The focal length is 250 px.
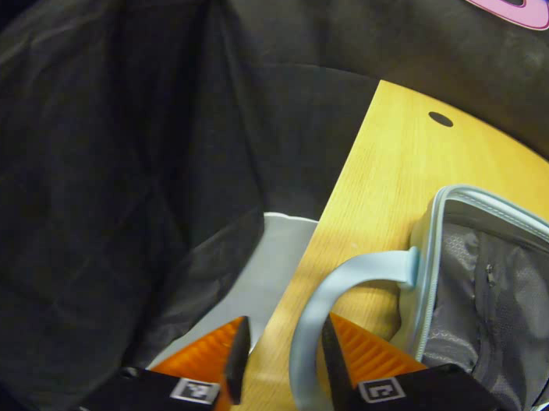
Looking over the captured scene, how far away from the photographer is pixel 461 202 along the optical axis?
0.16m

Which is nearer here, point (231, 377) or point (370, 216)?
point (231, 377)

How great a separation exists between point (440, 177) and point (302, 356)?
290mm

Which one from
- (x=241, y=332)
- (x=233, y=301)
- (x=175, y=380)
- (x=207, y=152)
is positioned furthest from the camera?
(x=233, y=301)

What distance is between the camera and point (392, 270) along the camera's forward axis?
142 mm

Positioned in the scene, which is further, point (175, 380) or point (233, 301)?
point (233, 301)

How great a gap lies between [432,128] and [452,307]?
351mm

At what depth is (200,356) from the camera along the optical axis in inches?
3.38

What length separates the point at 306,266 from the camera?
187mm

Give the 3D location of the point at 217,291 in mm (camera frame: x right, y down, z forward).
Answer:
(-176, 295, 706)

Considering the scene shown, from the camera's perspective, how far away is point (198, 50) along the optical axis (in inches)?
15.33

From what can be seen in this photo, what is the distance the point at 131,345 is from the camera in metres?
0.50

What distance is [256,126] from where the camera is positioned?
0.63 metres

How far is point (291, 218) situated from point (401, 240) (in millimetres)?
695

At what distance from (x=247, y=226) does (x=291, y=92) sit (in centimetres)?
47.7

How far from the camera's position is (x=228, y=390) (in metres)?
0.07

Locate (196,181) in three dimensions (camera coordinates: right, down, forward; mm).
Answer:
(-192, -68, 594)

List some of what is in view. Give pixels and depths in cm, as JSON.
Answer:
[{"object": "suitcase", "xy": [491, 203], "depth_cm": 15.2}, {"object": "table", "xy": [414, 157], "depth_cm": 29.3}]
